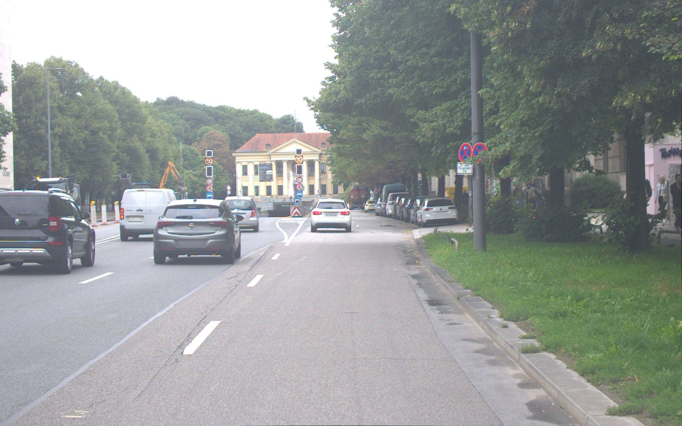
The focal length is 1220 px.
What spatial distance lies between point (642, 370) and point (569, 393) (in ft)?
3.07

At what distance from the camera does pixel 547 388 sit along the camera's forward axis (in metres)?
9.61

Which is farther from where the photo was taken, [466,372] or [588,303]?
[588,303]

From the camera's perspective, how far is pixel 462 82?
95.1ft

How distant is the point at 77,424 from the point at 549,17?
392 inches

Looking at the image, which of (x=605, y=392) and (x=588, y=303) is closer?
(x=605, y=392)

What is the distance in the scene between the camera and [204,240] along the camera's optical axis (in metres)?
26.1

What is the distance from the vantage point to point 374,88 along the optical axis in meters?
32.7

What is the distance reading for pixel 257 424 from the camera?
319 inches

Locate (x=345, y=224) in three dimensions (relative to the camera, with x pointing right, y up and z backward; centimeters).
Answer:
(28, -70, -5213)

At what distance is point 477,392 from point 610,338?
1974 mm

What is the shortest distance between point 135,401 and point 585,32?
37.4 feet

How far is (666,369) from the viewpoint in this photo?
9.07 meters

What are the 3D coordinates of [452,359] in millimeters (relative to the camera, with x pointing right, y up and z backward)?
(1052, -1393, -11306)

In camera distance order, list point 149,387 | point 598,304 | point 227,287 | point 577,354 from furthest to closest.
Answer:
point 227,287
point 598,304
point 577,354
point 149,387

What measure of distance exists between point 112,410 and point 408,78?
963 inches

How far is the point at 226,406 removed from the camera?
890cm

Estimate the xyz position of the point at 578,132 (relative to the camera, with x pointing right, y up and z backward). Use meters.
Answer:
(3.91, 1.24, -19.90)

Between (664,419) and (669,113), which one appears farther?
(669,113)

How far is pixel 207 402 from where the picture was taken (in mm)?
9035

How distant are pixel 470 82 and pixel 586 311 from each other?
52.0 ft

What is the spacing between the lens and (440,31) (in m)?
31.6

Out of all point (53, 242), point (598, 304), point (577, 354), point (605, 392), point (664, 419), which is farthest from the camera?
point (53, 242)
